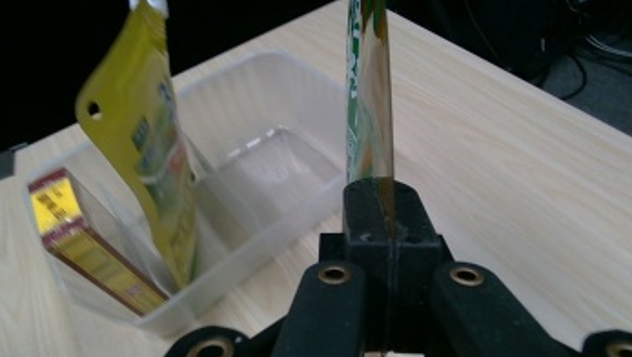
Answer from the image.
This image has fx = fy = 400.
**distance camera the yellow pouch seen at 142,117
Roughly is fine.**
Looking through the camera, the yellow pouch seen at 142,117 is about 20 cm away.

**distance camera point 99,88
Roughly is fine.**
Looking through the camera, point 99,88 is about 17 cm away.

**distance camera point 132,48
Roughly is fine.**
Looking through the camera, point 132,48 is about 20 cm away.

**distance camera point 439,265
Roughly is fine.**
Looking through the camera, point 439,265 is about 8 cm away.

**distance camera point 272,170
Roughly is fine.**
Looking through the camera, point 272,170 is about 40 cm away.

